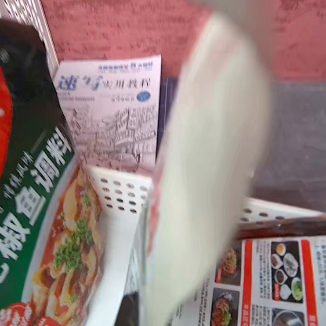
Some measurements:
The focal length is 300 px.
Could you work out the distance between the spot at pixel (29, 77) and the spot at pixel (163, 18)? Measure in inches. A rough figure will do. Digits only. 13
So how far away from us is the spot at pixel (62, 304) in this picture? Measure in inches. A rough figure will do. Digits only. 10
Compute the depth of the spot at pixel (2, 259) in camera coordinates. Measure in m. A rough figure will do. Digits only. 0.19
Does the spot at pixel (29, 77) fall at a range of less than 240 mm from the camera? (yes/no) yes
